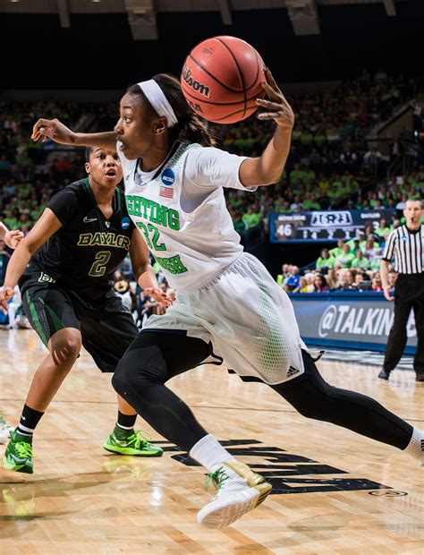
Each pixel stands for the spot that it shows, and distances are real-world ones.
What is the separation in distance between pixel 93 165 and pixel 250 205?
16.2 metres

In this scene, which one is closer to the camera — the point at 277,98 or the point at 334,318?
the point at 277,98

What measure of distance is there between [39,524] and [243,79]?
190 cm

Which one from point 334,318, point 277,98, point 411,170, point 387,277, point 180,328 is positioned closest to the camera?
point 277,98

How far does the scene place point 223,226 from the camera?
2.95 metres

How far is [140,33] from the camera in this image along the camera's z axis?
27.6m

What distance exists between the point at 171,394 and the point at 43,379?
4.36 feet

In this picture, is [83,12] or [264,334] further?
[83,12]

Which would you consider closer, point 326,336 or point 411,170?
point 326,336

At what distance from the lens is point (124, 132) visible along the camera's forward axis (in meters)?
2.97

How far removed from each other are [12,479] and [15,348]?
828 centimetres

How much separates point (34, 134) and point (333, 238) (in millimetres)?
13612

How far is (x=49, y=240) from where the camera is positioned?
414 centimetres

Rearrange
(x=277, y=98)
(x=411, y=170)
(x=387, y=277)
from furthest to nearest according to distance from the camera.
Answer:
(x=411, y=170) → (x=387, y=277) → (x=277, y=98)

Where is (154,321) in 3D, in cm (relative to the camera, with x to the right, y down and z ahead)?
(-24, 18, 303)

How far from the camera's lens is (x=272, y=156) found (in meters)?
2.39

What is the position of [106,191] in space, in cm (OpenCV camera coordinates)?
(-60, -49, 413)

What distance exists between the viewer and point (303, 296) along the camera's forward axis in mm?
12930

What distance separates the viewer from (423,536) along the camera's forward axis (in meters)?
2.74

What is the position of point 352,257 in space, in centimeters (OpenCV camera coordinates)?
(272, -39, 1409)

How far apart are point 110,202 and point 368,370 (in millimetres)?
5870

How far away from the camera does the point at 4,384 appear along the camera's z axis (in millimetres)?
7266

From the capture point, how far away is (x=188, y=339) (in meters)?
2.93
